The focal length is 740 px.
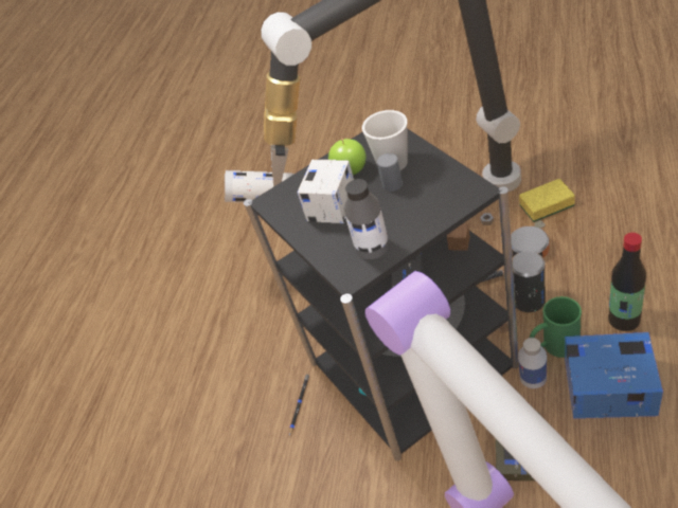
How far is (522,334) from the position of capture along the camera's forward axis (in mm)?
1472

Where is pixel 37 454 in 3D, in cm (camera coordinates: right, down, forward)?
(-62.4, 41.6, 152.6)

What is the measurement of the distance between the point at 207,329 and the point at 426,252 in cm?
62.9

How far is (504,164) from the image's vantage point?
1.710m

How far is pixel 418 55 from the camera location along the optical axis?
2.226 m

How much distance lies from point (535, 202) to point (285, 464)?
795 mm

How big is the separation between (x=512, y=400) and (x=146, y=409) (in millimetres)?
954

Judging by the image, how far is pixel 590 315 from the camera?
1.469m

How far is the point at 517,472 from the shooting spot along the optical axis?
49.43 inches

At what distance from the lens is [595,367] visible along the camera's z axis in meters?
1.298

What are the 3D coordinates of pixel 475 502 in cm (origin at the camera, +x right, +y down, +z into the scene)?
(19.8, 36.2, 107.4)

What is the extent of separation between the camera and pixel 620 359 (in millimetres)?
1299

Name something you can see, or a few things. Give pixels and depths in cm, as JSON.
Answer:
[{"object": "box", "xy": [612, 376], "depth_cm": 128.0}, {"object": "bottle", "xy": [627, 286], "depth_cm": 133.2}, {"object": "sponge", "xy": [547, 200], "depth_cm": 165.9}, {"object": "cylinder", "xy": [390, 171], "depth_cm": 111.7}]

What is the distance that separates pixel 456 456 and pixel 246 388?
0.620m

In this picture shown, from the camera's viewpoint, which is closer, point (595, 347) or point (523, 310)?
point (595, 347)

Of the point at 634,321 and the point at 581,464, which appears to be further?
the point at 634,321

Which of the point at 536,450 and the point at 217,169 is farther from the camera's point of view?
the point at 217,169

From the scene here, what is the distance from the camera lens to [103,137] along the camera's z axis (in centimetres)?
229.1
